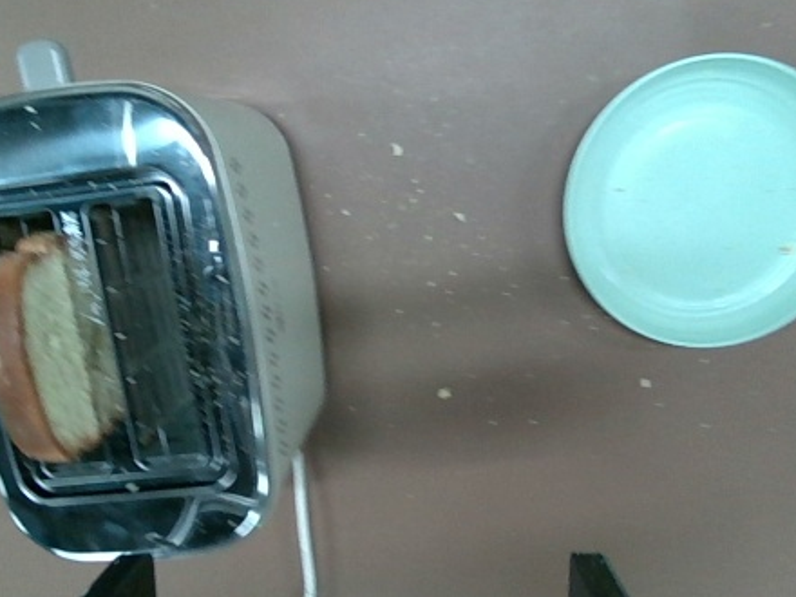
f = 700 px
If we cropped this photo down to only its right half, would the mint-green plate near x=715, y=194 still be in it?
Yes
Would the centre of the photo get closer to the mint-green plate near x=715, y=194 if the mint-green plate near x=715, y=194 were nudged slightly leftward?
Yes
